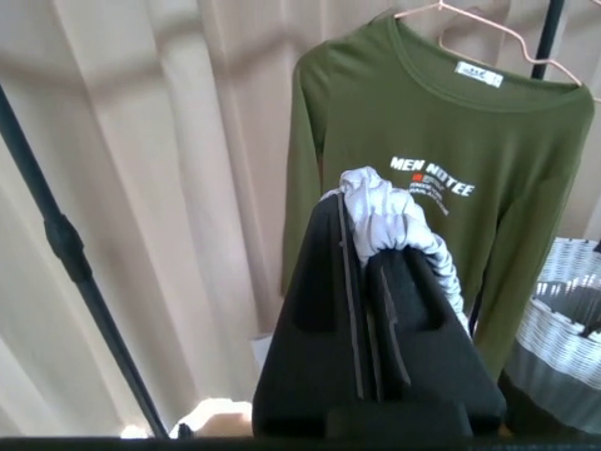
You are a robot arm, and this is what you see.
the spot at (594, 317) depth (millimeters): 1002
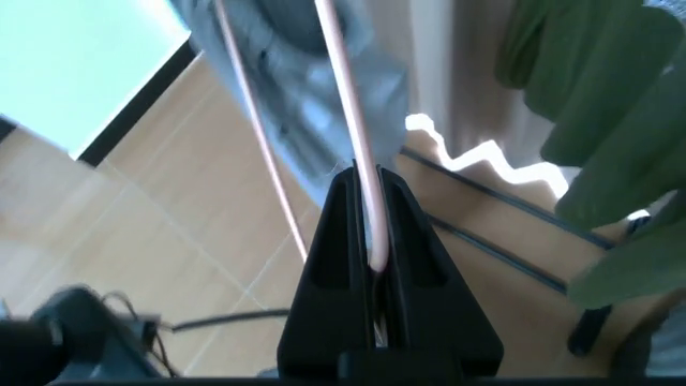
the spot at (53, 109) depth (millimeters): 1550
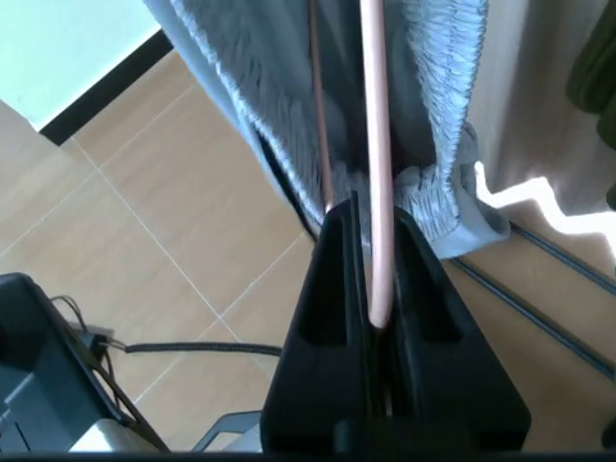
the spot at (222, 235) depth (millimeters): 1283
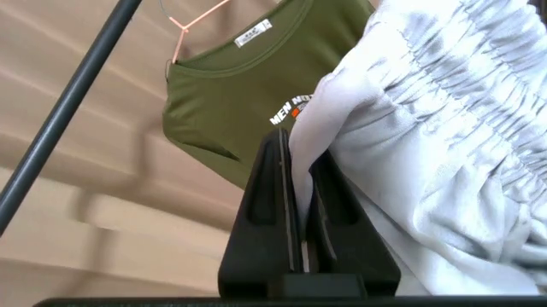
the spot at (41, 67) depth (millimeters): 459
